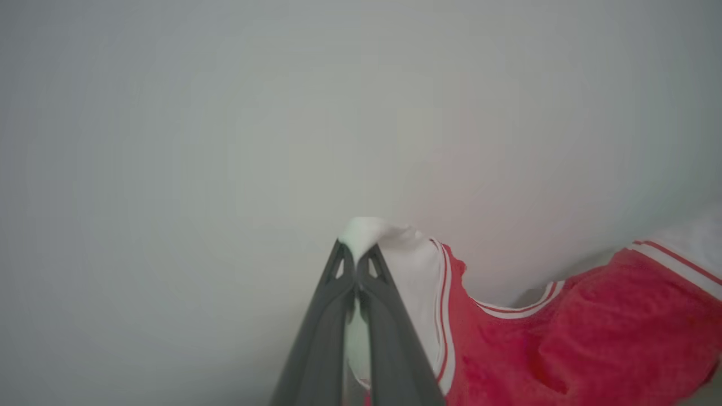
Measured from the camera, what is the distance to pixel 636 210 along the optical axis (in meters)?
0.23

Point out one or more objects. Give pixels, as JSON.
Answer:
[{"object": "garment", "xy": [593, 332]}]

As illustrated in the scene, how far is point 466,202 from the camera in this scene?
0.890 feet

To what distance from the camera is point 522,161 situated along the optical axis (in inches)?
10.92

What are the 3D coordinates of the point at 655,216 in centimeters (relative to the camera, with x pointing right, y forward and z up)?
(26.4, 23.2, -1.9)

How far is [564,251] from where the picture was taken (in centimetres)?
23.4

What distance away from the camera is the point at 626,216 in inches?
9.11

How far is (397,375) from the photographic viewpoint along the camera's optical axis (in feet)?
0.18

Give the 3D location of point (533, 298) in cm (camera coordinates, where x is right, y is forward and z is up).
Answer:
(16.7, 25.8, -9.8)

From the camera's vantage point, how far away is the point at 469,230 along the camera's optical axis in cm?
27.2

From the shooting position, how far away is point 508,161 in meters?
0.28
